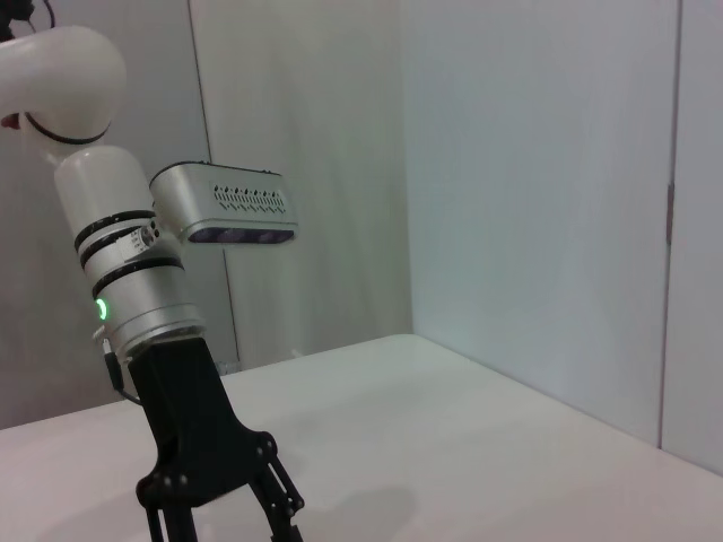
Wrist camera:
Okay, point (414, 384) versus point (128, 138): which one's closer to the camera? point (414, 384)
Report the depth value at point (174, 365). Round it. 0.38 metres
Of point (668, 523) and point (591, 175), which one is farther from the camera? point (591, 175)
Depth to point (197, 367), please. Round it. 0.39 metres
